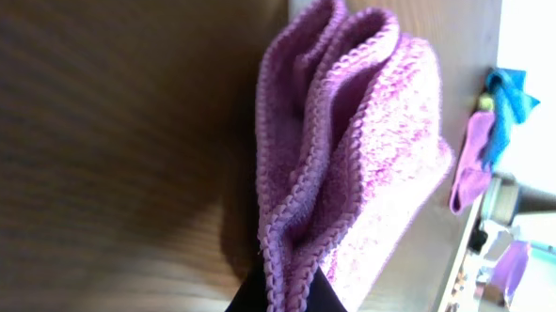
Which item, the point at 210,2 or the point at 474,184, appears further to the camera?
the point at 474,184

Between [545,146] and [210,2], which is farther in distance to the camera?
[545,146]

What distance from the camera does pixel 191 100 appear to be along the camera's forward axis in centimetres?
9.4

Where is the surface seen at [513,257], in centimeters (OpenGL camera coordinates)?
(112.7, -48.5, -144.4)

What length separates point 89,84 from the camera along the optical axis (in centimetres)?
7.2

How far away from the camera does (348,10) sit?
148mm

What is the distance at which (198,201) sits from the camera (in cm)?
10.7

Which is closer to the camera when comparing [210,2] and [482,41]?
[210,2]

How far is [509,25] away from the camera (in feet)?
1.773

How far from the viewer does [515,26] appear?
53.8cm

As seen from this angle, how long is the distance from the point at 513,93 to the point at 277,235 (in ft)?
2.016

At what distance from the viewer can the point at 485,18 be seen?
1.326ft

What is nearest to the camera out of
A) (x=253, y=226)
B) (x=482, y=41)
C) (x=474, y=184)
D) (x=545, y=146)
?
(x=253, y=226)

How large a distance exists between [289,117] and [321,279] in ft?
0.184

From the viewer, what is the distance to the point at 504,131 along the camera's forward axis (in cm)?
51.8

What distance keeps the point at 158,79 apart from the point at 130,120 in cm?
1.4

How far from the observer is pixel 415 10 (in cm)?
21.3

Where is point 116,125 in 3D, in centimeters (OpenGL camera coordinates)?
(-4.2, 0.8, -7.9)

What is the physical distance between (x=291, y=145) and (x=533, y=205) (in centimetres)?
160.0

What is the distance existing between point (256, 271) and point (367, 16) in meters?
0.086

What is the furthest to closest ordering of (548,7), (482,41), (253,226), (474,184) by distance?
(474,184) → (548,7) → (482,41) → (253,226)

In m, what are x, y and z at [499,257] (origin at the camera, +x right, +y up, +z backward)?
(0.818, -0.375, -1.116)

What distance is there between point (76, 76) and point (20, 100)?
0.012 m
